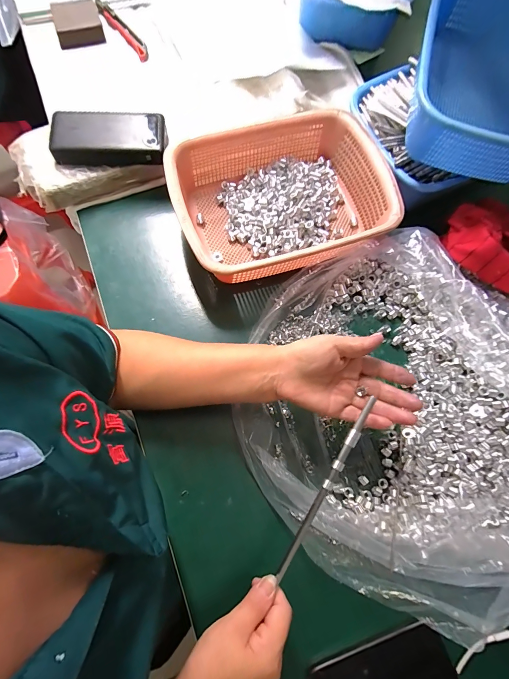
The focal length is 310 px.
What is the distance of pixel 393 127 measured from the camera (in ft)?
1.594

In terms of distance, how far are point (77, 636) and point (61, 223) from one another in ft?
4.679

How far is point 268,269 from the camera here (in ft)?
1.487

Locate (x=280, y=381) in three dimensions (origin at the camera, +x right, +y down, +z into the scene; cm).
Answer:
(2.7, 4.8, 33.4)

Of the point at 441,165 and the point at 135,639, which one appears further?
the point at 441,165

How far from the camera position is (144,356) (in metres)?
0.344

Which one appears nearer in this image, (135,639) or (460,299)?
(135,639)

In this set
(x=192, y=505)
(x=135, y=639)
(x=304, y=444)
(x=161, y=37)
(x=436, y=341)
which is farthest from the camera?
(x=161, y=37)

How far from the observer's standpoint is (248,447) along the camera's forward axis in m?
0.374

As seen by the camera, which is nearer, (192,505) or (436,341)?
(192,505)

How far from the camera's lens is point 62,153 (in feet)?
1.458

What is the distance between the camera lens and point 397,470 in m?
0.387

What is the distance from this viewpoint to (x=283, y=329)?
44.9 centimetres

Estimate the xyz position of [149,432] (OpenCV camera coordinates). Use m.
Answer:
(-0.136, 0.123, 0.387)

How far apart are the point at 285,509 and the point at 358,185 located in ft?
1.576

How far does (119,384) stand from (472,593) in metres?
0.463

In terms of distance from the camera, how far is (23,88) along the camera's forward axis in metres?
0.825

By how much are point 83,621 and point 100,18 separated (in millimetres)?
848

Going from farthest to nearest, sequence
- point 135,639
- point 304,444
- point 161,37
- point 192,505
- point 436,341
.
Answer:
point 161,37
point 436,341
point 304,444
point 192,505
point 135,639

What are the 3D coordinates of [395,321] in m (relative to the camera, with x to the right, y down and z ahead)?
(0.206, -0.021, 0.467)

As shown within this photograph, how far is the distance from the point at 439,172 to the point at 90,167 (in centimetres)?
49.5

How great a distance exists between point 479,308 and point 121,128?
55.4cm

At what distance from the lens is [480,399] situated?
1.346ft
